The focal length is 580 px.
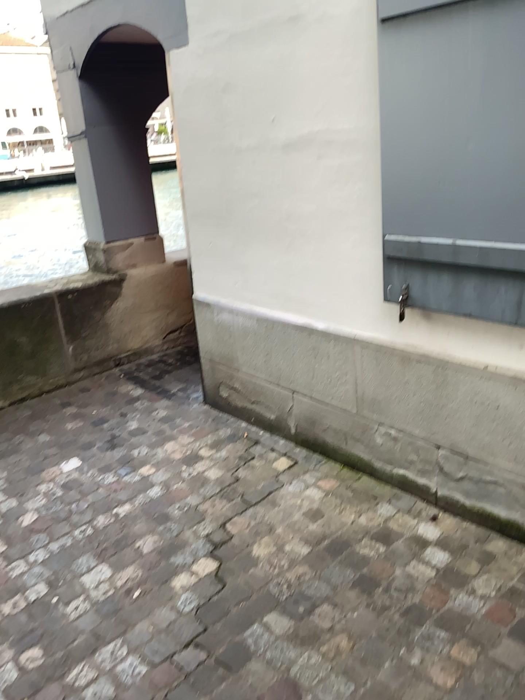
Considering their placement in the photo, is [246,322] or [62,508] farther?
[246,322]

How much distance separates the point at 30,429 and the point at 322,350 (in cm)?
196

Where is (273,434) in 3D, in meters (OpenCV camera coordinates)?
(0.07, 0.50, 3.15)

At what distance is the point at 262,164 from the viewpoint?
2.71m

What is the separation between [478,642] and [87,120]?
3.75 m

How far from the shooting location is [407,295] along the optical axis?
222cm

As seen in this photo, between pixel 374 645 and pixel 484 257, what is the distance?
127 cm

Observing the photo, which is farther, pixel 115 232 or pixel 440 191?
pixel 115 232

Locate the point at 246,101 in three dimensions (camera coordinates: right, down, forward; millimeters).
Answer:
(-70, -1113, 2680)

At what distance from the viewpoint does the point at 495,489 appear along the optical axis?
2.18 metres

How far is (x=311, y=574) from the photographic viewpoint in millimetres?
2105

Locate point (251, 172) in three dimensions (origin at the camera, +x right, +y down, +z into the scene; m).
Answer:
(-0.05, -0.81, 2.78)

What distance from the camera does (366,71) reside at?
2123 millimetres

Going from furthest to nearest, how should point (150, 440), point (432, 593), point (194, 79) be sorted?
1. point (150, 440)
2. point (194, 79)
3. point (432, 593)

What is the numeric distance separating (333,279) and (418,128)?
0.78m

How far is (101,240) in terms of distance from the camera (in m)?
4.29

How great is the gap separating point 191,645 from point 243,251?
6.03 ft

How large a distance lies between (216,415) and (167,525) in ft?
3.46

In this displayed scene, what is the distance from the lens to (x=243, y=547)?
2.30 meters

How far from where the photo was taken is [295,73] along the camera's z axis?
240 centimetres

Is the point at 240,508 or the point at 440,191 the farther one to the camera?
the point at 240,508

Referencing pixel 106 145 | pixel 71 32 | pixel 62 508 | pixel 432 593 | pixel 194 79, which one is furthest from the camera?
pixel 106 145

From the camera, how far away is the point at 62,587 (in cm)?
220
